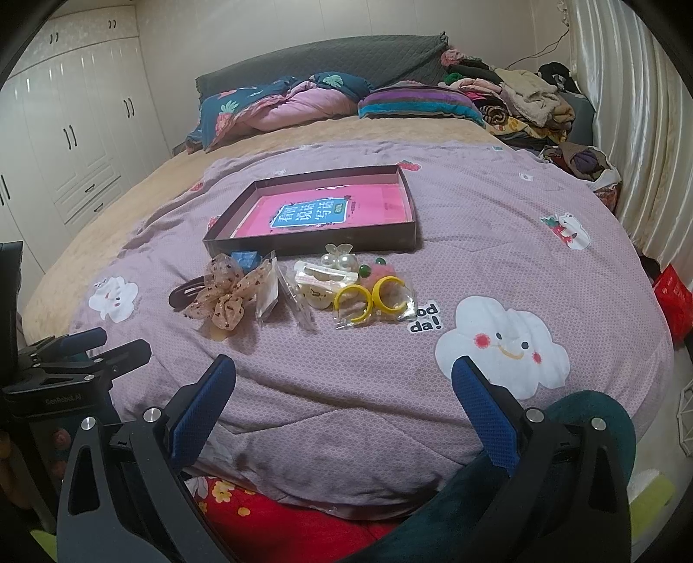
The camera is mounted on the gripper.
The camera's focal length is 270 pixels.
Please compute the straight-line distance between point (480,255) and point (215,243).
A. 118.2 centimeters
B. 65.2 centimeters
C. 35.9 centimeters
=> C
Give me the direct distance from point (316,59) to point (539,416).
A. 1135.0 centimeters
B. 672.7 centimeters
C. 398.7 centimeters
D. 236.3 centimeters
=> D
What's the z-distance of point (480,255) from the camera?
A. 30.1 centimeters
B. 58.2 centimeters
=> A
Which is nearer to the camera, would you say: point (416,357) or point (215,243)?
A. point (416,357)
B. point (215,243)
=> A
What's the distance to point (539,416) from the camera position?
A. 3.6 centimeters
B. 9.9 centimeters
C. 5.9 centimeters
=> C
Which one is more distant from the lens: point (367,370) or point (316,59)?
A. point (367,370)
B. point (316,59)
=> B
Need depth of point (354,105) from the camera.
A. 254.4 centimeters
B. 120.7 centimeters
=> B
need distance point (354,105) to point (367,370)
A. 71.6 centimeters
B. 143.8 centimeters
C. 35.6 centimeters
D. 288.8 centimeters
=> B
